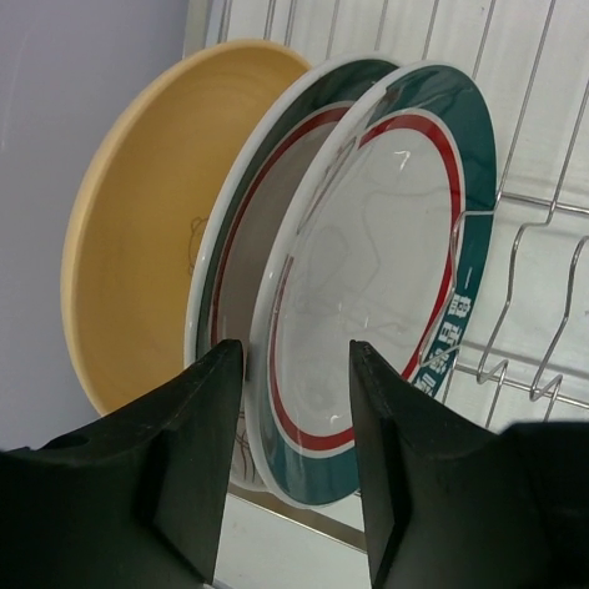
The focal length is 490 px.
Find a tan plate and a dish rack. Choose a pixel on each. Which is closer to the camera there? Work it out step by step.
Tan plate: pixel (155, 176), depth: about 19.5 cm
Dish rack: pixel (588, 330), depth: about 29.4 cm
Depths: 19.5 < 29.4
Closer: tan plate
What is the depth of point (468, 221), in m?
0.261
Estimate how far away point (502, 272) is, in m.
0.305
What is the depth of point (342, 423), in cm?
22.4
